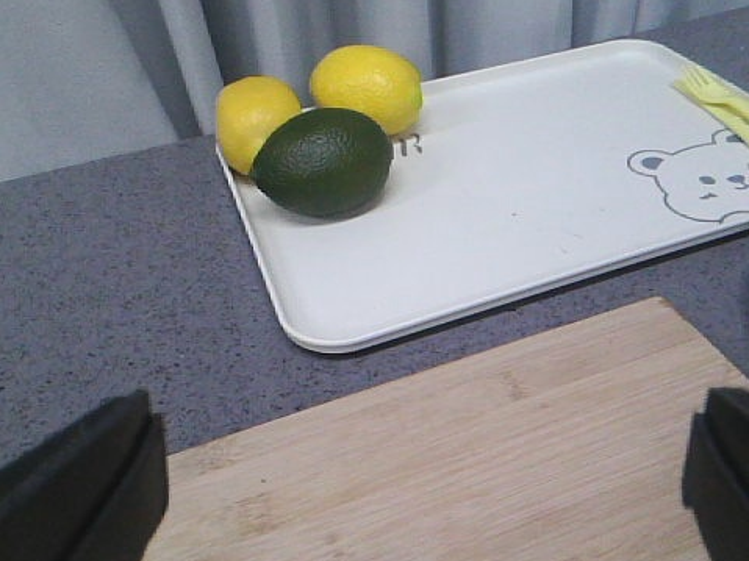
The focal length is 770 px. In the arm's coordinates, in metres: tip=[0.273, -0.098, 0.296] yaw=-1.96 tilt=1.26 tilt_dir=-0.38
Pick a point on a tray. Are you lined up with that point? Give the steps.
Tray: at (549, 188)
Going straight down, the gripper lands: below the image
Error right in the image ≈ 0.084 m
Error up in the image ≈ 0.352 m
Image right, in the arm's axes = (cos(yaw), sin(yaw)) = (cos(-1.96), sin(-1.96)) = (-0.379, -0.925)
Image up, in the arm's axes = (-sin(yaw), cos(yaw)) = (0.925, -0.379)
Move = error right × image right + error up × image up = 0.084 × (-0.379, -0.925) + 0.352 × (0.925, -0.379) = (0.294, -0.211) m
Target = tip + move = (0.273, -0.098) + (0.294, -0.211) = (0.567, -0.309) m
Length of the move = √(0.294² + (-0.211)²) = 0.362 m
Lined up (within 0.02 m)? 0.362 ≥ 0.02, so no
